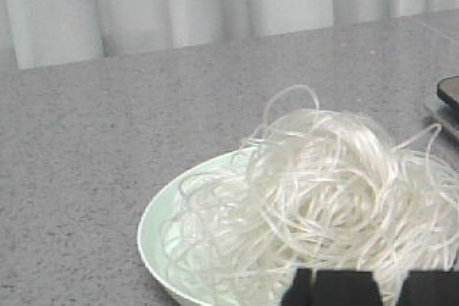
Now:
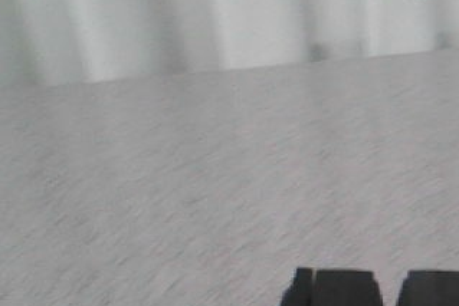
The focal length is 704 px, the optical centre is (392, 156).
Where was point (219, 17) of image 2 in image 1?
out of view
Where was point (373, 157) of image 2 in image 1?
[24, 210]
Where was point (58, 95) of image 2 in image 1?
out of view
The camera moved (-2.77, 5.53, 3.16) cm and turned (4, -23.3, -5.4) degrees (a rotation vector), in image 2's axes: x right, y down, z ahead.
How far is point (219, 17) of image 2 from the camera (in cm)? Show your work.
In image 1: out of view, so can't triangulate
Depth: about 71.6 cm
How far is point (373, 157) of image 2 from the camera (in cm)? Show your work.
In image 1: (24, 210)
Lens distortion: small
Without the rotation = (24, 210) rotated by (-4, 23.3, 5.4) degrees = (333, 233)
Shift in y = 233 - 157 = 76 px
Pixels from centre = 233 - 156 = 77 px
Depth = (focal length * move down - pixels from centre * move ahead) / shift = (704 * 5.53 - 77 * 3.16) / 76 = (3893.12 - 243.32) / 76 = 3649.8 / 76 = 48.0 cm
